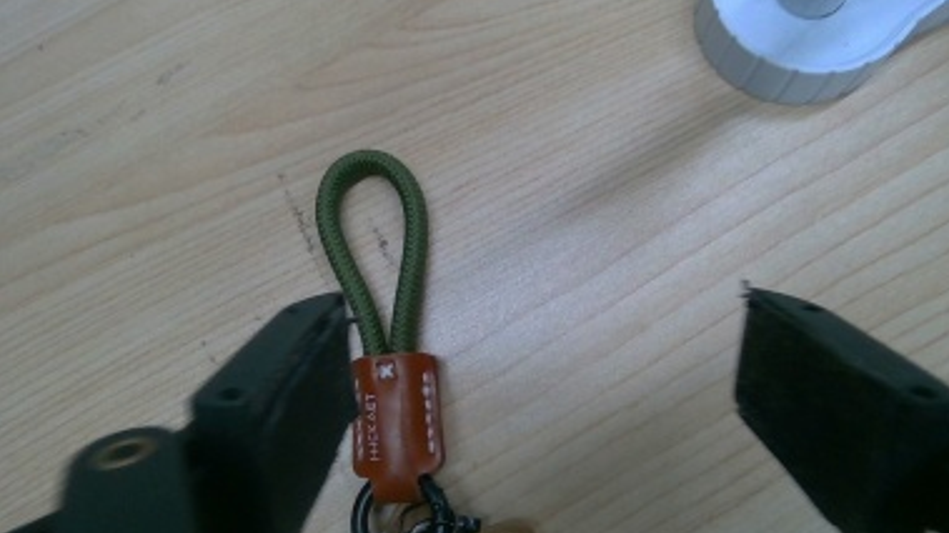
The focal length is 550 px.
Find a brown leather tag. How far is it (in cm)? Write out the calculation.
Location: (396, 441)
Edge pixels: (399, 354), (399, 501)
Size in the image = 501 - 354 = 147 px
Real size ~ 3.9 cm
Distance = focal length * real size / size in the image = 550 * 3.9 / 147 = 14.6 cm
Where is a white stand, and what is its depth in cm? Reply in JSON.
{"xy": [795, 46], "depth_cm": 15.1}
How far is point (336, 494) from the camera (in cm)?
15.4
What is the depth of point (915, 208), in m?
0.153
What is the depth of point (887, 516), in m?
0.069
